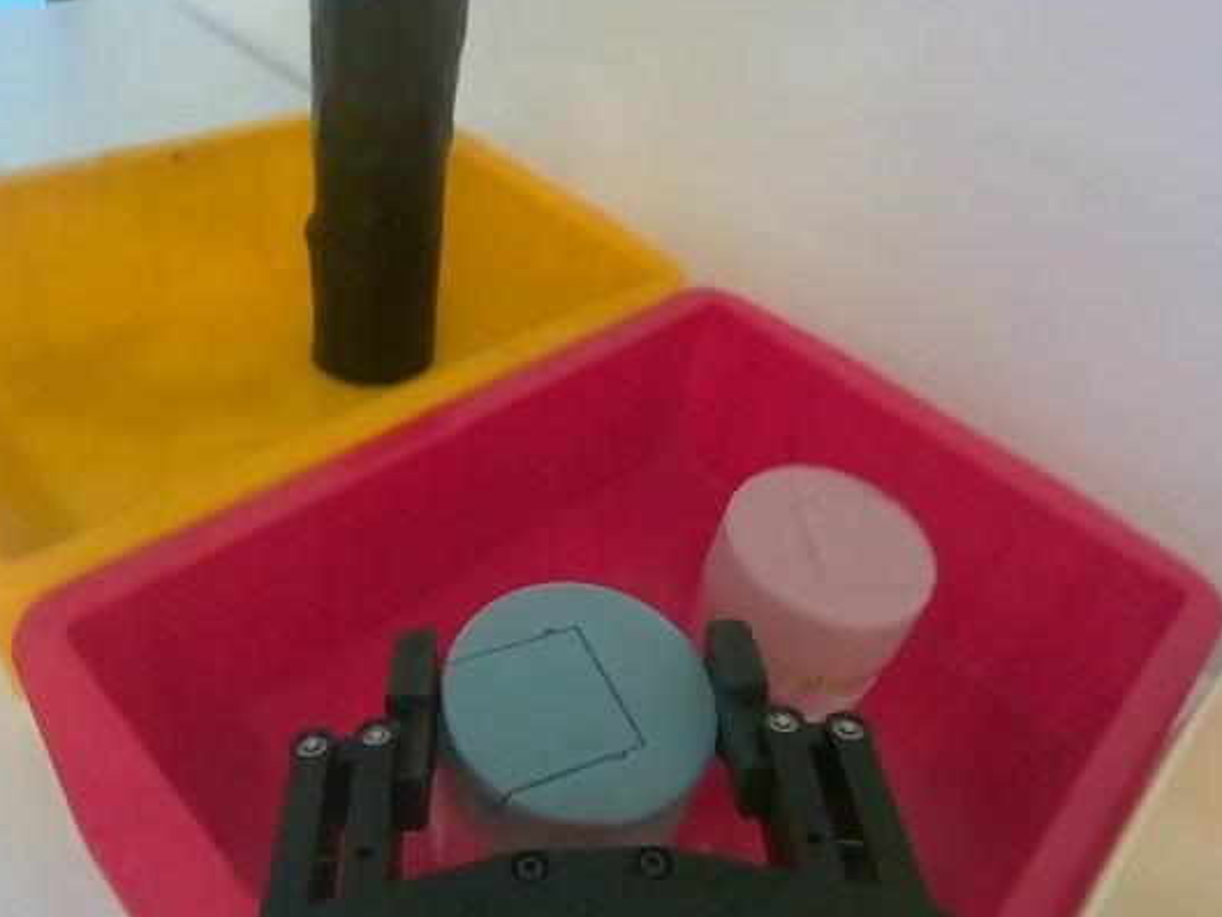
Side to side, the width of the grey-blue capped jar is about 4.7 centimetres.
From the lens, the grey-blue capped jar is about 15.6 centimetres away.
